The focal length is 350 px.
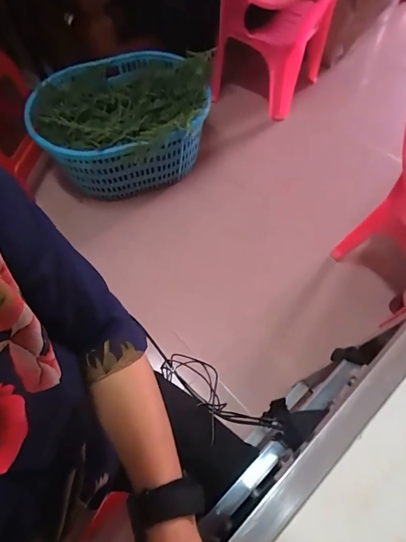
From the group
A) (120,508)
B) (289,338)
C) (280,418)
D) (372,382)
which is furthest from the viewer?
(289,338)

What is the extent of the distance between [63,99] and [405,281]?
1380mm

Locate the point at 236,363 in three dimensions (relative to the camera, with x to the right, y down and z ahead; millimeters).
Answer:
(125, 339, 1290)

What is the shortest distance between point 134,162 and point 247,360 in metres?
0.81

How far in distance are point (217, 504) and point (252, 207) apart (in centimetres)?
105.3

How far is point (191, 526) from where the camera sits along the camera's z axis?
11.95 inches

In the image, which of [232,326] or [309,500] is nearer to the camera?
[309,500]

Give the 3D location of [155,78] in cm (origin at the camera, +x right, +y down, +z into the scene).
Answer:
(-17.8, -72.2, 131.8)

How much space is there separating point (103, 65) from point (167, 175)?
1.485 ft

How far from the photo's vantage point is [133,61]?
1.31 metres

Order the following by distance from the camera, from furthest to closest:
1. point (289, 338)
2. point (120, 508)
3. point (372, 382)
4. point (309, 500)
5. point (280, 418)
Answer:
point (289, 338), point (120, 508), point (280, 418), point (372, 382), point (309, 500)

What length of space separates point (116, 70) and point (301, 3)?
688 millimetres

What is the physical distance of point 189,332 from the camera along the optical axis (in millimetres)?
1325

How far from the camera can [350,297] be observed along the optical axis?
129.6cm

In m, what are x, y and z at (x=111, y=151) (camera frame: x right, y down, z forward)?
(-0.287, -0.375, 1.105)

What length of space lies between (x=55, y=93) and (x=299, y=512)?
53.96 inches

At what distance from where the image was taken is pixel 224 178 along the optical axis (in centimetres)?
139.6

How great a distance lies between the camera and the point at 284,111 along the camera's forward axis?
155.3 cm

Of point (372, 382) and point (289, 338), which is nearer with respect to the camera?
point (372, 382)

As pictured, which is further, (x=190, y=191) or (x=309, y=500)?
(x=190, y=191)

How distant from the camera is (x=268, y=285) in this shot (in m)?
1.38

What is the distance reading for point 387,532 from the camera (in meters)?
0.34

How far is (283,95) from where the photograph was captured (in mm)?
1493
